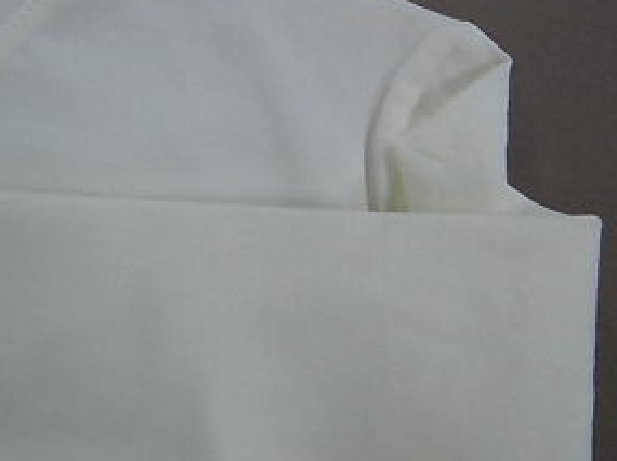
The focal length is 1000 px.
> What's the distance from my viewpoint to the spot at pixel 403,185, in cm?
about 26.1 cm
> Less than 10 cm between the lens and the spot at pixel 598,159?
no
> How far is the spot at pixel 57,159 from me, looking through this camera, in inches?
about 8.9 in
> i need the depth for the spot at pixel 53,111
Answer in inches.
about 9.0 in
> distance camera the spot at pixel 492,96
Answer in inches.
about 10.9 in
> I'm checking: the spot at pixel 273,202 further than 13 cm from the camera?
yes
